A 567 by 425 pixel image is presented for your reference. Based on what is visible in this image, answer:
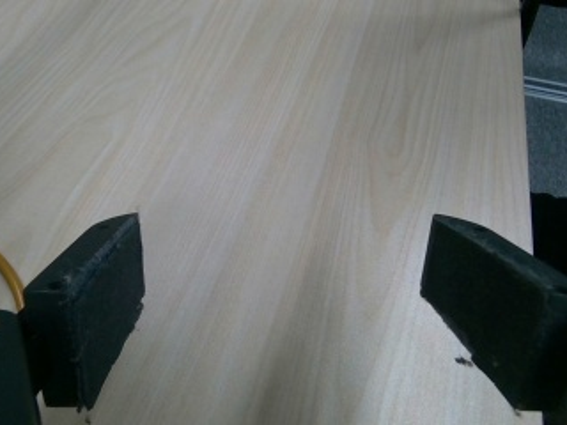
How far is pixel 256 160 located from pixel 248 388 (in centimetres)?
11.6

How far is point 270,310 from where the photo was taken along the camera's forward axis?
0.167 metres

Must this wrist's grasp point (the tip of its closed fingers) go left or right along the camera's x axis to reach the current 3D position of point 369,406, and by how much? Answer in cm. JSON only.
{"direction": "right", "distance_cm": 3.2}

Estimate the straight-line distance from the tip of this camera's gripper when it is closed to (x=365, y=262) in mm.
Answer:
81

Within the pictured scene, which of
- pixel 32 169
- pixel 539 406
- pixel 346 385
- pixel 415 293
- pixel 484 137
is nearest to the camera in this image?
pixel 539 406

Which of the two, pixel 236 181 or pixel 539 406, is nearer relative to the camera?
pixel 539 406

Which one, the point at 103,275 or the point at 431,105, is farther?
the point at 431,105

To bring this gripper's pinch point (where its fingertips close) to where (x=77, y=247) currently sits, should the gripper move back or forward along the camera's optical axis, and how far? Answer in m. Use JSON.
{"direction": "back", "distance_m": 0.035}

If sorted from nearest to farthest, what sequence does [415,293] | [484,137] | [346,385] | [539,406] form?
[539,406]
[346,385]
[415,293]
[484,137]

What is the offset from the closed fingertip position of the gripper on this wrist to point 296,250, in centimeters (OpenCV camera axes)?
(0.6, 1.2, 7.1)

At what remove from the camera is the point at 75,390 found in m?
0.068

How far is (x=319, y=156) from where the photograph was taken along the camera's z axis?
216 millimetres

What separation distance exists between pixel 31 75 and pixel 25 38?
4.7 cm

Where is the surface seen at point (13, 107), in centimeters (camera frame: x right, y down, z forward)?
(-17.1, -6.7, 22.6)

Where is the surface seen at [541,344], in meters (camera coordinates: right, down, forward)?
(0.044, 0.022, 0.069)

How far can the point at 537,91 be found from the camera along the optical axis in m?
1.273

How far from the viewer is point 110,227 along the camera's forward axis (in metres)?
0.086

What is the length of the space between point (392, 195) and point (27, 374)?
18.1 centimetres

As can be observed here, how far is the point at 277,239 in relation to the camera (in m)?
0.186

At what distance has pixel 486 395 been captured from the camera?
15.5cm

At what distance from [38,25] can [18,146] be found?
0.127 metres

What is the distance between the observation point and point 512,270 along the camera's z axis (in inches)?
2.92

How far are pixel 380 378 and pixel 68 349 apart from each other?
125 mm

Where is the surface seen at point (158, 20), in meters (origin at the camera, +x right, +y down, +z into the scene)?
(-0.095, -0.147, 0.283)

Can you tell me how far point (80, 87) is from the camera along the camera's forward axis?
0.784 ft

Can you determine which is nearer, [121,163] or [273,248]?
[273,248]

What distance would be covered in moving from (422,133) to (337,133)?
4.9 cm
